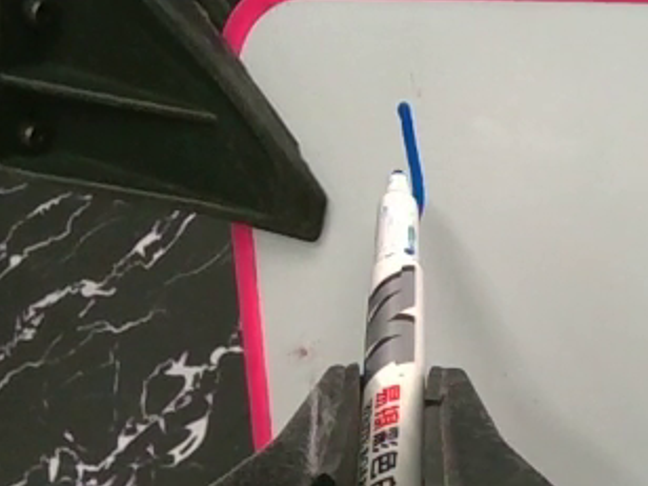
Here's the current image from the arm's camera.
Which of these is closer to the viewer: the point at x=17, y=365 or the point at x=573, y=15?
The point at x=573, y=15.

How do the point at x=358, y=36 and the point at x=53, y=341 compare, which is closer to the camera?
The point at x=358, y=36.

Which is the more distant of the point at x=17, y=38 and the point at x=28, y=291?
The point at x=28, y=291.

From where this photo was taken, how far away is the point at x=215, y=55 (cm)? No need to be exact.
21 cm.

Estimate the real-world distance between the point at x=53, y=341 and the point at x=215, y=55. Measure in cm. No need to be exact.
33 cm.

